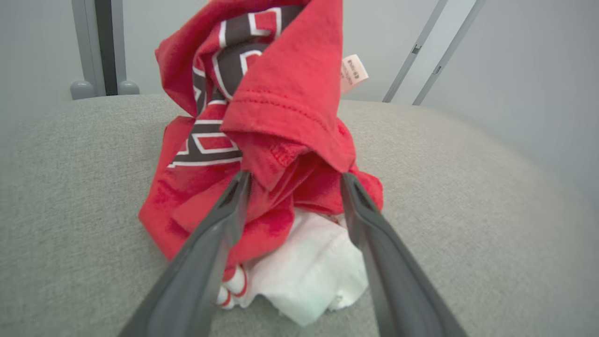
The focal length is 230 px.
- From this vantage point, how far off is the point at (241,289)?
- 9.9 cm.
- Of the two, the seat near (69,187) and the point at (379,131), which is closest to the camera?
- The seat near (69,187).
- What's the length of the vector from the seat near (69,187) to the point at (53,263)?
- 5.6 cm.
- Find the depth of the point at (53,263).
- 11.0 cm.
